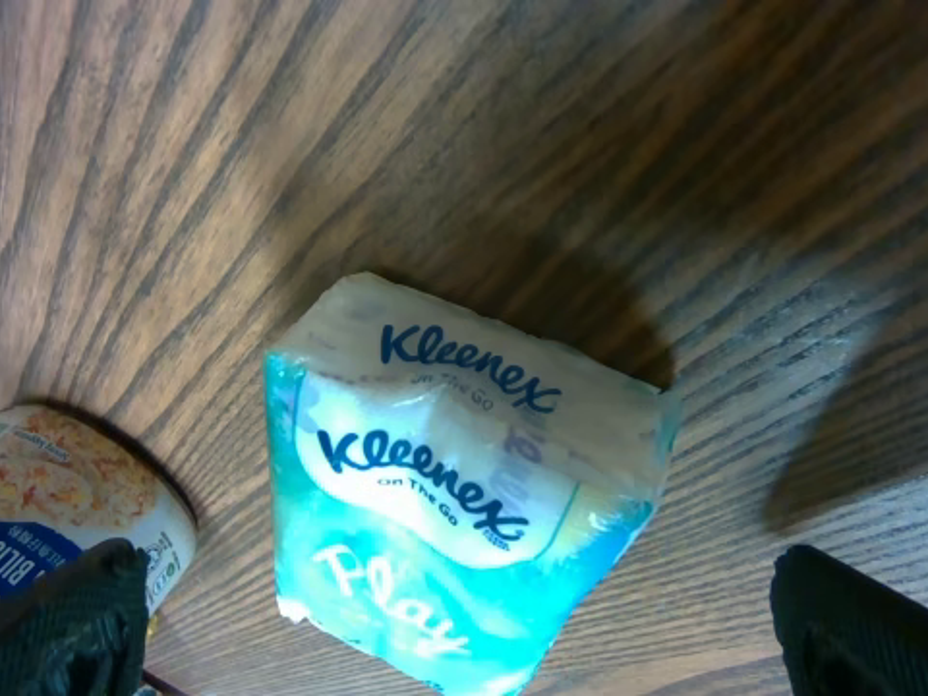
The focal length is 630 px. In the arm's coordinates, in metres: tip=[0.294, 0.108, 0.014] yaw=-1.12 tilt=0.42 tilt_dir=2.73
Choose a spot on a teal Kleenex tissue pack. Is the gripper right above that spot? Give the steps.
Teal Kleenex tissue pack: at (451, 507)
Where the gripper would land: (472, 575)
Offset right in the picture ≈ -0.002 m
Offset up in the picture ≈ 0.020 m
Picture right, in the arm's axes = (cos(yaw), sin(yaw)) = (cos(-1.12), sin(-1.12)) = (0.436, -0.900)
Picture up, in the arm's axes = (-sin(yaw), cos(yaw)) = (0.900, 0.436)
Move = offset right · picture right + offset up · picture up = -0.002 · (0.436, -0.900) + 0.020 · (0.900, 0.436) = (0.017, 0.011) m
New position = tip + move = (0.294, 0.108) + (0.017, 0.011) = (0.311, 0.119) m
Distance to move = √(0.017² + 0.011²) = 0.02025 m
Lined up (within 0.02 m)? 0.02025 ≥ 0.02, so no
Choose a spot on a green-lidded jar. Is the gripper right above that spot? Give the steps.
Green-lidded jar: at (6, 532)
Where the gripper would land: (472, 575)
Offset right in the picture ≈ -0.105 m
Offset up in the picture ≈ -0.030 m (as if seen from straight overhead; perspective puts the point's pixel above the landing spot)
Picture right, in the arm's axes = (cos(yaw), sin(yaw)) = (cos(-1.12), sin(-1.12)) = (0.436, -0.900)
Picture up, in the arm's axes = (-sin(yaw), cos(yaw)) = (0.900, 0.436)
Move = offset right · picture right + offset up · picture up = -0.105 · (0.436, -0.900) + (-0.030) · (0.900, 0.436) = (-0.073, 0.081) m
New position = tip + move = (0.294, 0.108) + (-0.073, 0.081) = (0.221, 0.189) m
Distance to move = √((-0.073)² + 0.081²) = 0.109 m
Lined up (within 0.02 m)? 0.109 ≥ 0.02, so no
